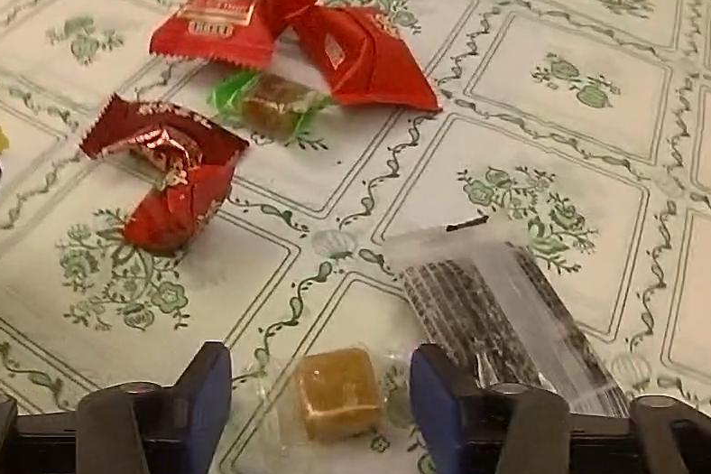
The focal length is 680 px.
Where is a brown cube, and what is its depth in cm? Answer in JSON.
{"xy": [337, 393], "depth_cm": 16.4}
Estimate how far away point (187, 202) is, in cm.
19.1
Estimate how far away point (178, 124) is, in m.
0.224
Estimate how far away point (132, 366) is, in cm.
18.0
